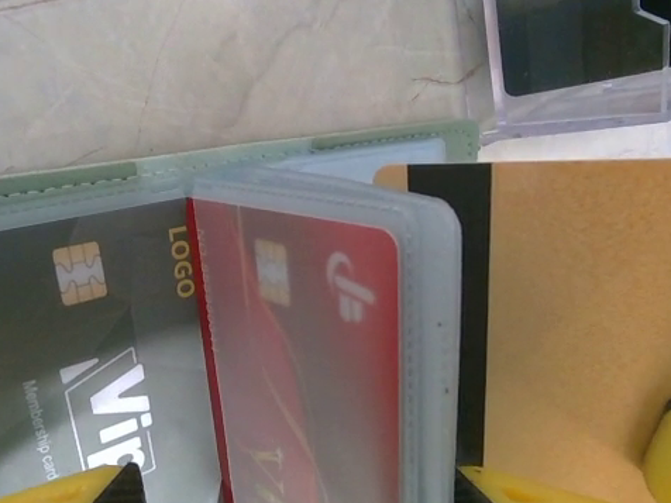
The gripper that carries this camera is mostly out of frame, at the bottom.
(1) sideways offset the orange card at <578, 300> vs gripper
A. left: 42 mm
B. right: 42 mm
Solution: B
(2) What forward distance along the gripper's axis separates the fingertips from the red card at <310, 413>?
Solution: 9 mm.
